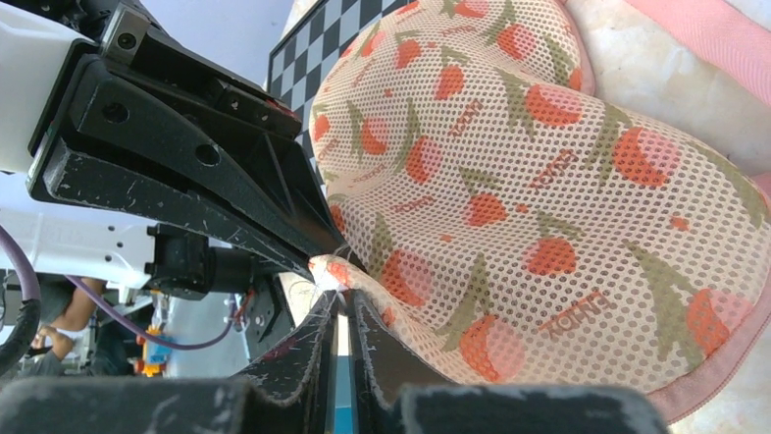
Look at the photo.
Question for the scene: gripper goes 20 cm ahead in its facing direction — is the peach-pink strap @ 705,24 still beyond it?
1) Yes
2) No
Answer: 2)
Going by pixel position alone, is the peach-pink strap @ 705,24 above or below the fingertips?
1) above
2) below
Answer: 1)
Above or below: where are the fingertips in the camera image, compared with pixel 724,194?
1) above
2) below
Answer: 2)
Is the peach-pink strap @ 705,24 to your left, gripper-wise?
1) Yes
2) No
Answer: 2)
